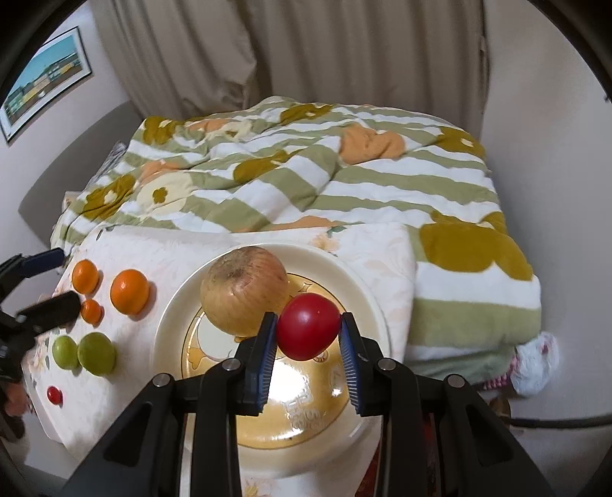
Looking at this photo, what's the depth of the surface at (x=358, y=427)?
11.9 cm
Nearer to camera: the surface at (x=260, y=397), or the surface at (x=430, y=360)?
The surface at (x=260, y=397)
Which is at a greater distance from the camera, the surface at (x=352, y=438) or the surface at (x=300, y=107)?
The surface at (x=300, y=107)
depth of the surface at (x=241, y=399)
6.3 cm
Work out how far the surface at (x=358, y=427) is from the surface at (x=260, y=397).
9.4 cm
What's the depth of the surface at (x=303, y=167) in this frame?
57.0 cm
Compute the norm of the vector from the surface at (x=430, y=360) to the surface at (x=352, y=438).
28.8 cm
